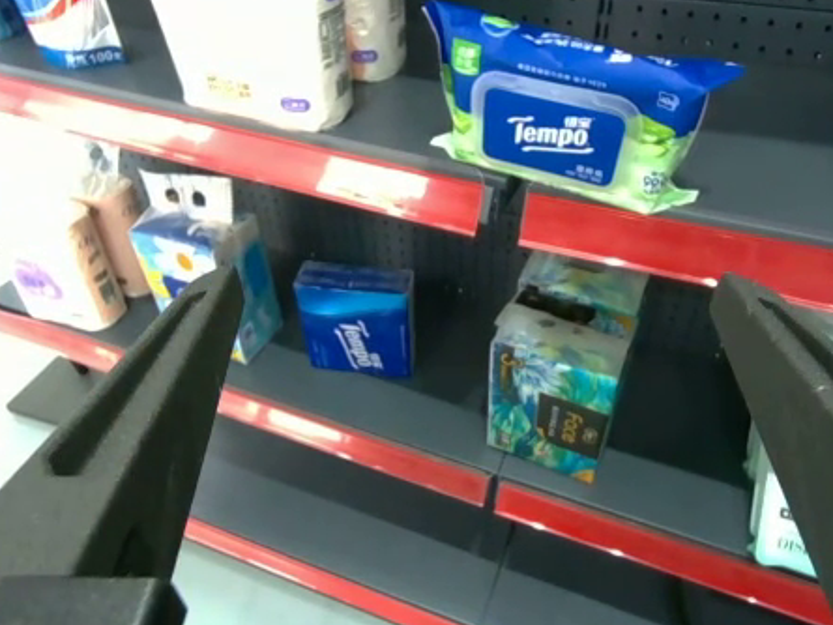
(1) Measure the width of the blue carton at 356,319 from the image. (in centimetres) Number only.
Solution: 15.1
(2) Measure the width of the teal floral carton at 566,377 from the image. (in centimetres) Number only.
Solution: 13.4
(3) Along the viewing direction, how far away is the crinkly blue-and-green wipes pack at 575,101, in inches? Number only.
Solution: 15.3
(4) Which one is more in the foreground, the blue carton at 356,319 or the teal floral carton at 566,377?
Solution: teal floral carton
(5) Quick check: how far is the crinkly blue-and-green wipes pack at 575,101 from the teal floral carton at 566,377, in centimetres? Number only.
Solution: 30.6
